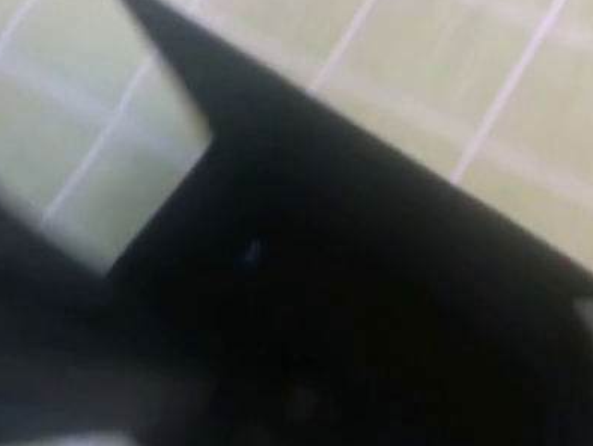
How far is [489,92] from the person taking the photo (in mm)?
253

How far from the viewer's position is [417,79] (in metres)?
0.26

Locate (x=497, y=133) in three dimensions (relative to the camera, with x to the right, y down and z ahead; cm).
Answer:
(5.4, -2.4, 24.9)

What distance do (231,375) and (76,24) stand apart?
13.8cm

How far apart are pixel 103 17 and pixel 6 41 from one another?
0.04m

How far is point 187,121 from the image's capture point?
280 mm

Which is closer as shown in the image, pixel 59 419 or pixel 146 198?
pixel 59 419

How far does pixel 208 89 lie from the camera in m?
0.28

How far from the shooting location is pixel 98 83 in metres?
0.29

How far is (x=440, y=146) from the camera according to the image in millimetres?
251

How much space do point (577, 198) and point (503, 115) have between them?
0.03 meters

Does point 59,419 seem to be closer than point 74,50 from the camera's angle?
Yes

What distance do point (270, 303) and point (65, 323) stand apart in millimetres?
76

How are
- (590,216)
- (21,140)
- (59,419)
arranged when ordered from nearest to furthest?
(59,419), (590,216), (21,140)

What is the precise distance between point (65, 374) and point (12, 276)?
23 mm

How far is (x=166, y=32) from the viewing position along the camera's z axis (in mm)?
293

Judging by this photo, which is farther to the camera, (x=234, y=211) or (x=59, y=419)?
(x=234, y=211)

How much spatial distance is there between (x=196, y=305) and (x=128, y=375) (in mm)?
65

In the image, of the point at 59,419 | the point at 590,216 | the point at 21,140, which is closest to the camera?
the point at 59,419

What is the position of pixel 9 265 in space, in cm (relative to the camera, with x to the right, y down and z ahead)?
(-5.8, 0.9, 18.4)

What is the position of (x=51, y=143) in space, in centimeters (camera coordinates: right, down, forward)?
(-7.8, -2.5, 29.1)

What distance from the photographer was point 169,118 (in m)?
0.28

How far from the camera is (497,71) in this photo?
0.838 ft
